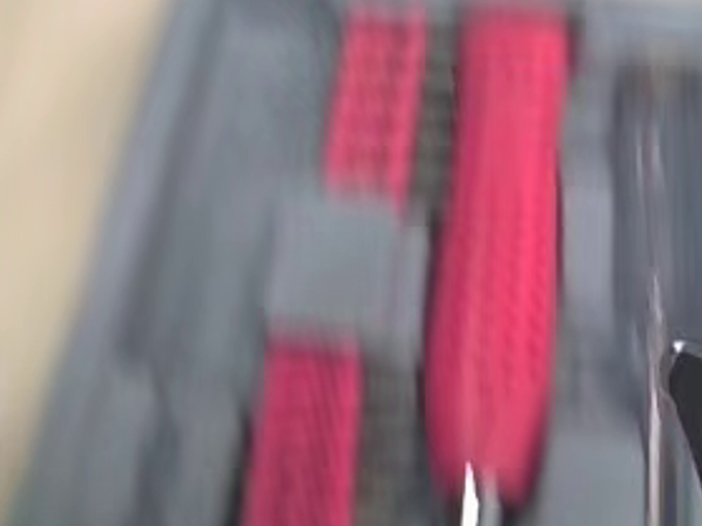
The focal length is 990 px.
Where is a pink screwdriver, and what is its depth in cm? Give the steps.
Location: (491, 323)
Opposite edges: (428, 434), (541, 441)
Size in the image = sqrt((541 - 428)**2 + (441 - 434)**2) = 113 px
Physical size ~ 1.8 cm
Depth = focal length * physical size / size in the image = 990 * 1.8 / 113 = 15.8 cm
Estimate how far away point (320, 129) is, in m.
0.194
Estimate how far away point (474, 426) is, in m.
0.157
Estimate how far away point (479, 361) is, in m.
0.161
